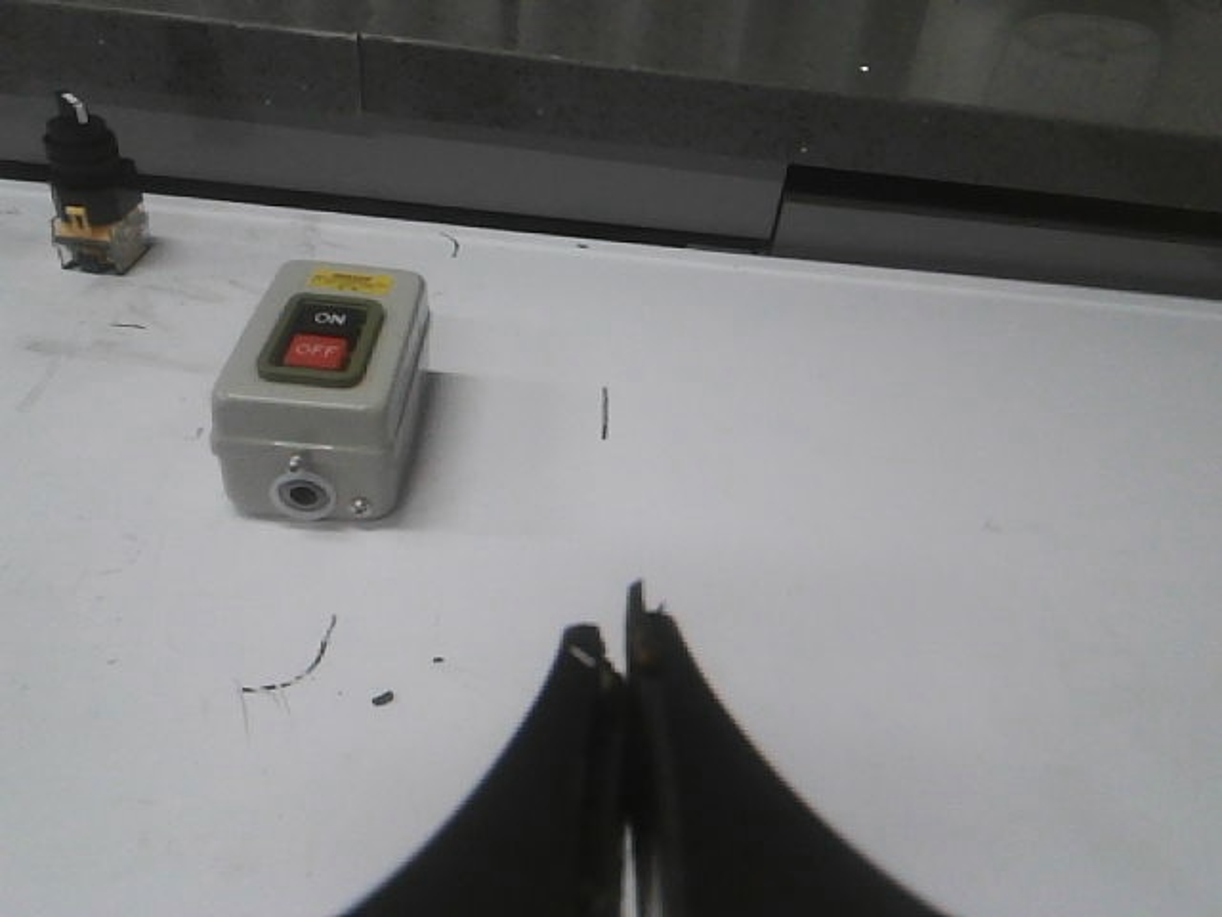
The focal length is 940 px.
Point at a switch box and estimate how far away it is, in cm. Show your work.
Position in the image: (319, 388)
Endpoints: (217, 381), (418, 403)
Apparent span = √((418 - 217)² + (403 - 381)²) = 202 px
Real span ≈ 6.8 cm
Distance = focal length × real span / apparent span = 940 × 6.8 / 202 = 31.6 cm
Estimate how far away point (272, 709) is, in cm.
26.3
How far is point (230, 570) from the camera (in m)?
0.302
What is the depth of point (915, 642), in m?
0.310
